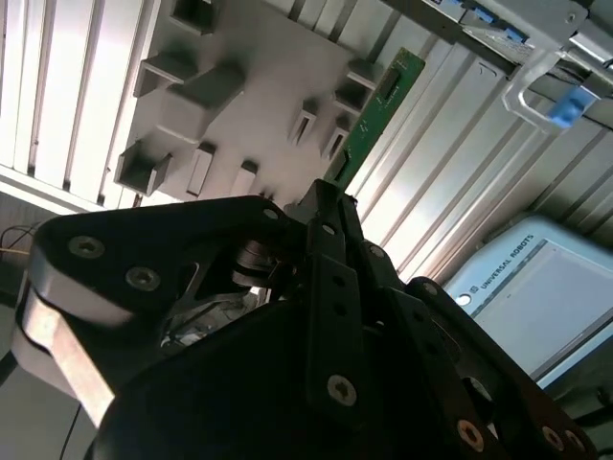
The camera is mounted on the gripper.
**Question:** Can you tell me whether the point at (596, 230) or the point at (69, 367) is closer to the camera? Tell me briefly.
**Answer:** The point at (69, 367), it seems.

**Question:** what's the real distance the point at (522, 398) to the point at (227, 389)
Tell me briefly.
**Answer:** Around 0.071 meters, point to point.

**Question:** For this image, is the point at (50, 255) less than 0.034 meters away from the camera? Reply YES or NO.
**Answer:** NO

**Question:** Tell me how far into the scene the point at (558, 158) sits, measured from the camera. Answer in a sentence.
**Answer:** The point at (558, 158) sits about 0.386 meters away.

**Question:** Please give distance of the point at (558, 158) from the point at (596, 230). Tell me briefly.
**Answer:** Roughly 0.111 meters.

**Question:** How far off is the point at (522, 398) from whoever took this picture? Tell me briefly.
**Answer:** Around 0.090 meters.

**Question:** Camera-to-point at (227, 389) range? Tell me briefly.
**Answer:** 0.064 meters.

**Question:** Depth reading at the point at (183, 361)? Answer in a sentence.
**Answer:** It's 0.065 meters away.

